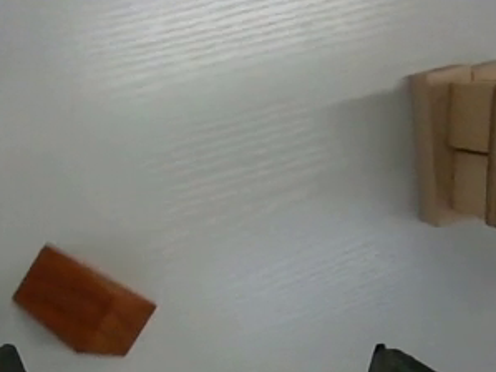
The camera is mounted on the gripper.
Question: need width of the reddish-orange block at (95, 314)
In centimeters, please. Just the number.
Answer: 3.1

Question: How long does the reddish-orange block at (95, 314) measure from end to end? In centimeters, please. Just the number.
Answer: 5.6

